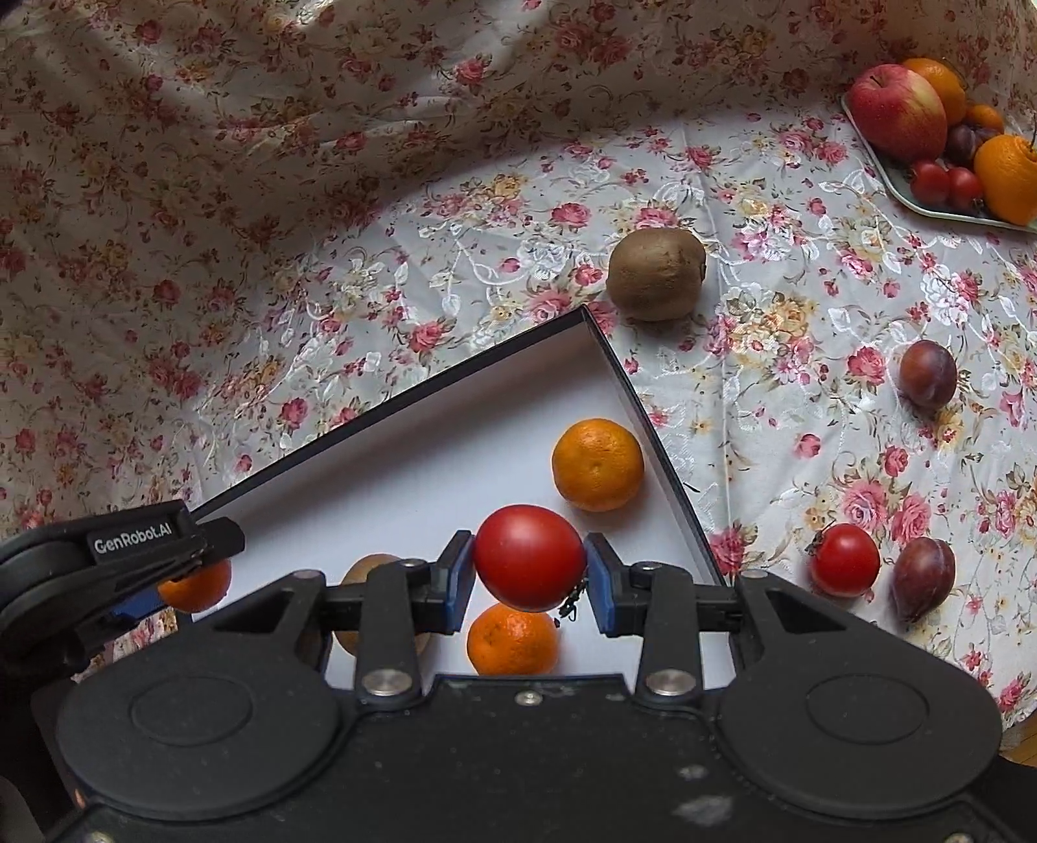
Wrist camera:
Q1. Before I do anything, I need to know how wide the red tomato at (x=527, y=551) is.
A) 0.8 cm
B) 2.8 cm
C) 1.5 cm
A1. B)

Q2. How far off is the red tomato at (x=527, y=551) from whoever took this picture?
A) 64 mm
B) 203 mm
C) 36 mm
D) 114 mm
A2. D)

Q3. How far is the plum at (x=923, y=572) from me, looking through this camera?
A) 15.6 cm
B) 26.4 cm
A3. A)

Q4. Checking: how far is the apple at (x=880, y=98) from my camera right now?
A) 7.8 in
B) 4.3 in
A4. A)

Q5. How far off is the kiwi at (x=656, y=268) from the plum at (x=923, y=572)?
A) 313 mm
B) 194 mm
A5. B)

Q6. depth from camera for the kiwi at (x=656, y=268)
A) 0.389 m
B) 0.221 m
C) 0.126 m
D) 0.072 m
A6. B)

